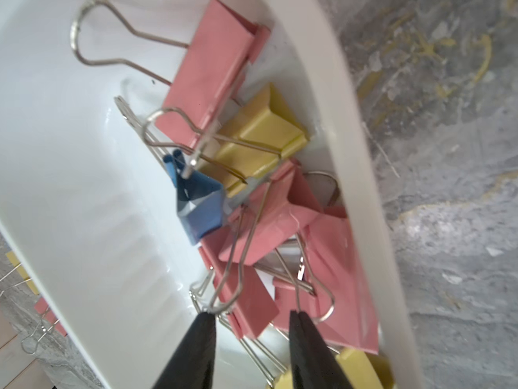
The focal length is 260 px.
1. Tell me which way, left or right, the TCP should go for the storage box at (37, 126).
Left.
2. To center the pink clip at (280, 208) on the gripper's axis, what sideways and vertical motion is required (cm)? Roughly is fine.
1cm to the right and 3cm up.
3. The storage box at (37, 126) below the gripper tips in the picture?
No.
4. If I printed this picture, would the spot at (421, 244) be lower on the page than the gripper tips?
No.
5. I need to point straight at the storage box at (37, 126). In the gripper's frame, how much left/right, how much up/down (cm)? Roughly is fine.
10cm to the left and 5cm up.
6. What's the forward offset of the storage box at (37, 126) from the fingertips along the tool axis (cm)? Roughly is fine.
About 5cm.
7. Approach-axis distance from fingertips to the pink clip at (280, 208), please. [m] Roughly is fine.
About 0.03m.
